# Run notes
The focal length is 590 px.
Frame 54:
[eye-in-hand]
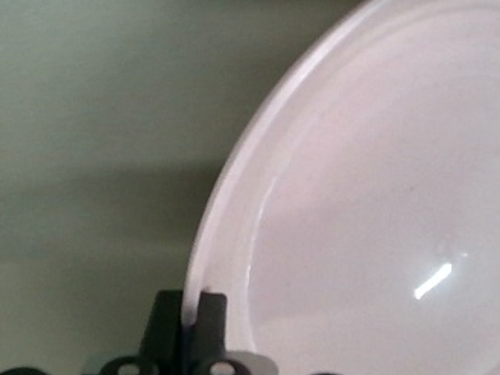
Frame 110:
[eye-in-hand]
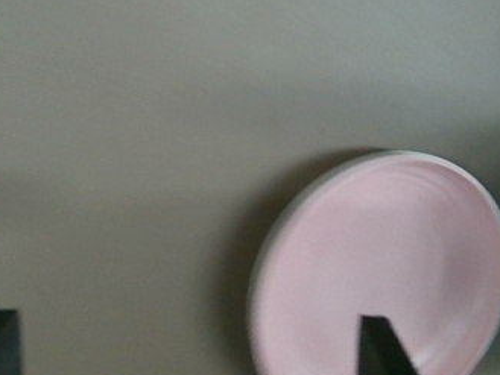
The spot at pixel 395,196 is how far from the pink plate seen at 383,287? 2.6 inches.
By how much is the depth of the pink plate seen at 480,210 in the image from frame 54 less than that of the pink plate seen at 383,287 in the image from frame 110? 8.8 inches.
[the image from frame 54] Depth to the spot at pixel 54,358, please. 9.9 inches.
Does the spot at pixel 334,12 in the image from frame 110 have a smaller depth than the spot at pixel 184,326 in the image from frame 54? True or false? False.
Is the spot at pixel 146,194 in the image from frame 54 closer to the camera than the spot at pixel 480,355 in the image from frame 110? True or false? True.
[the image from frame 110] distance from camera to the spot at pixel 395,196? 16.0 inches.
